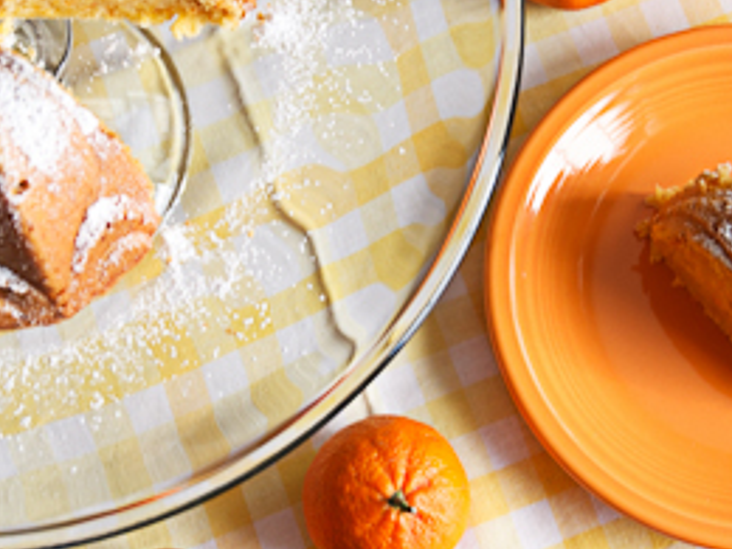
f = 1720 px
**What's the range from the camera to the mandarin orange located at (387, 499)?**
In camera coordinates, the mandarin orange located at (387, 499) has a depth of 22.1 inches.

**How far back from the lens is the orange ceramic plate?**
From where the picture was taken, the orange ceramic plate is about 23.7 inches away.

